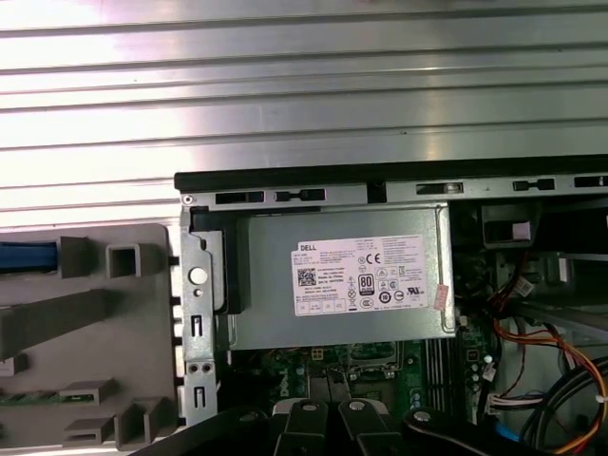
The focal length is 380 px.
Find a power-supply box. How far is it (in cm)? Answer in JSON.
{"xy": [342, 275], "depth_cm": 21.6}
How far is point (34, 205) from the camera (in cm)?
37.2
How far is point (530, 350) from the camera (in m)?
0.352
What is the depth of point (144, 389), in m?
0.361
